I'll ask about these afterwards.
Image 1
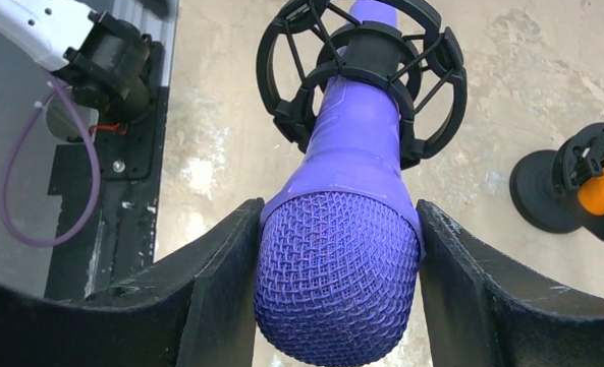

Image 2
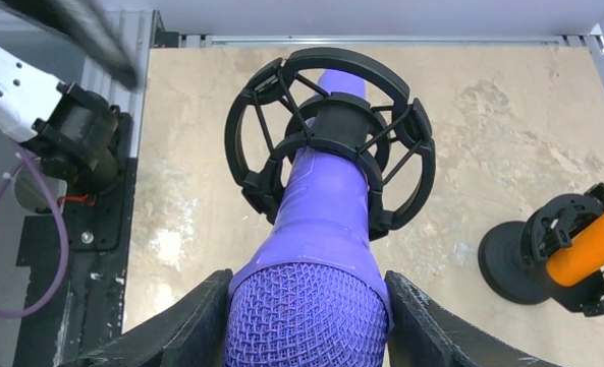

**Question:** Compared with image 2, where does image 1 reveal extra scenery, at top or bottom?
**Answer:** bottom

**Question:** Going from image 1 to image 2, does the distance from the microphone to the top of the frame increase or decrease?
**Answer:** increase

